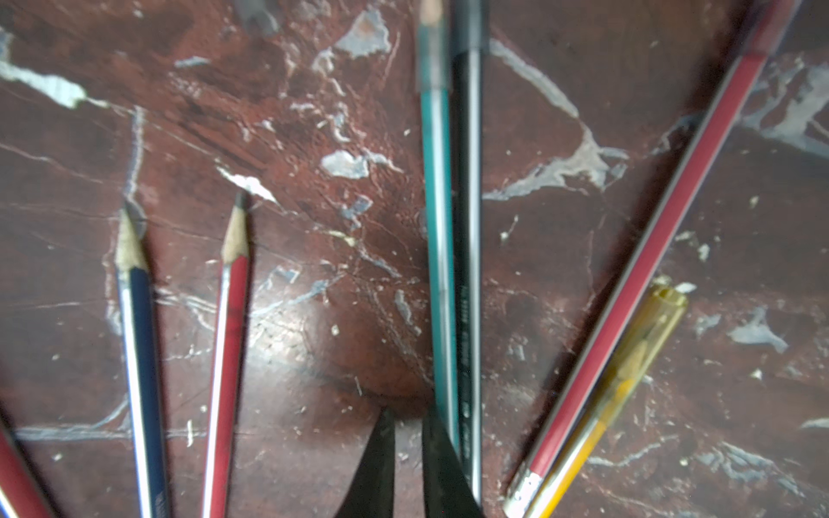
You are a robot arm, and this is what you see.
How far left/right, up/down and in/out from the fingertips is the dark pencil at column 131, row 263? left: 7.6 cm / up: 5.0 cm / forward: 0.7 cm
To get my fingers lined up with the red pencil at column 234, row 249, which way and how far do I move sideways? left: 4.9 cm
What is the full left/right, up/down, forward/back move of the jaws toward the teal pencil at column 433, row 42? right: 0.6 cm / up: 10.0 cm / forward: 2.5 cm
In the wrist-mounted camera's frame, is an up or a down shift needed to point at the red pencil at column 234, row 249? up
